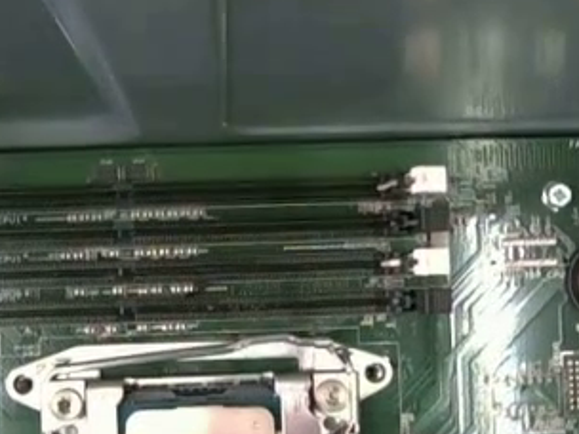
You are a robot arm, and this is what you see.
Could you estimate how far the surface at [463, 204] is from the camera (millimetres)?
210 millimetres

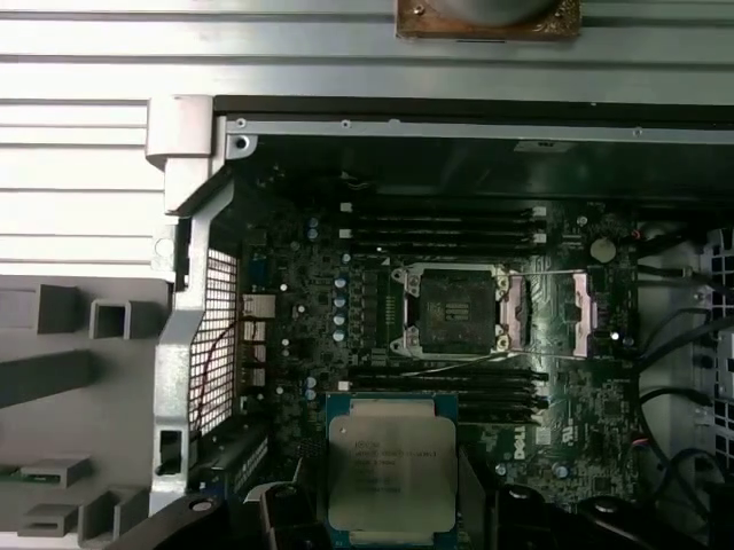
Could you estimate how far the surface at [567, 361] is from the camera (millimetres)?
353 millimetres

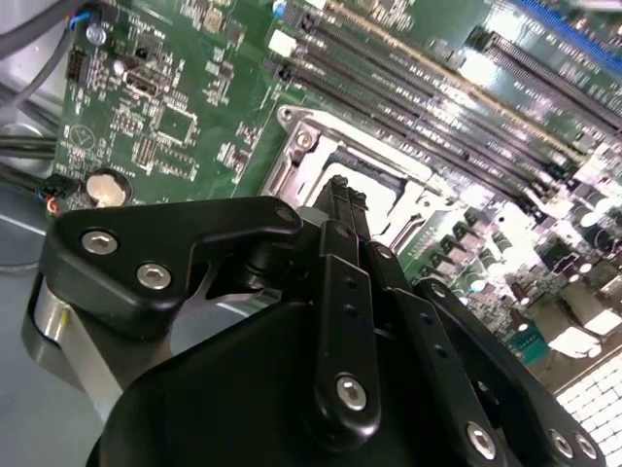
Could you estimate how far the surface at [439, 205] is from the camera (millimetres)?
200 millimetres

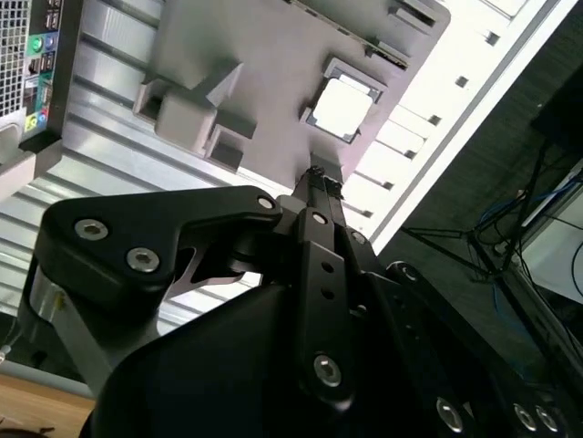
Could you estimate how far the surface at [404, 146] is from the camera (millimetres)?
362 millimetres

